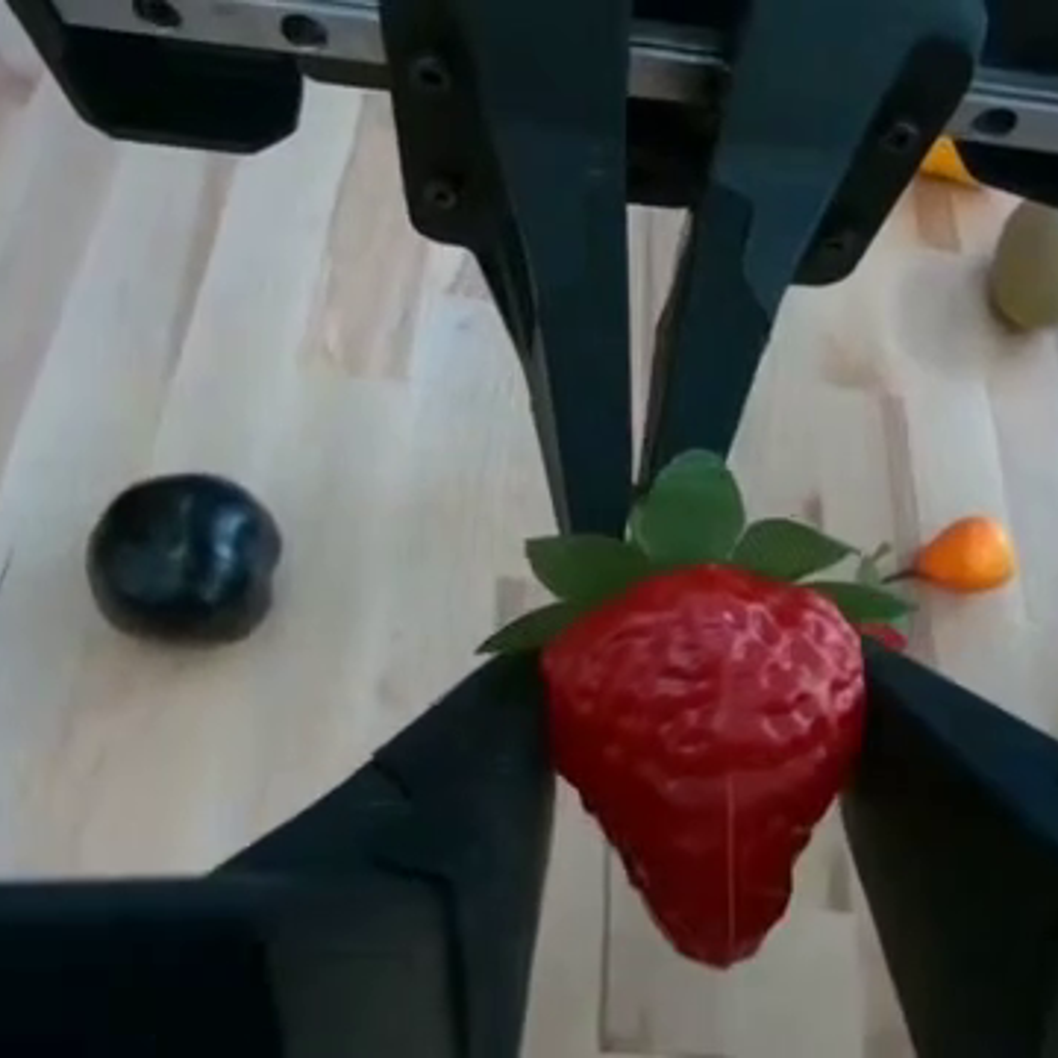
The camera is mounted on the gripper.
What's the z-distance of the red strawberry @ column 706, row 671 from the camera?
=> 8.8 centimetres
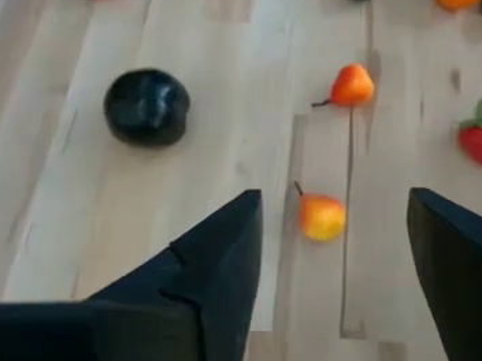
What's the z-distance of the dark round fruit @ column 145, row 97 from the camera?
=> 29.8 centimetres
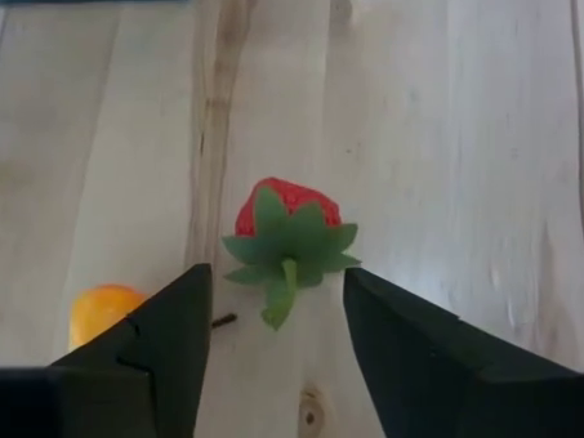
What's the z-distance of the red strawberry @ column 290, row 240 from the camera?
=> 11.3 centimetres
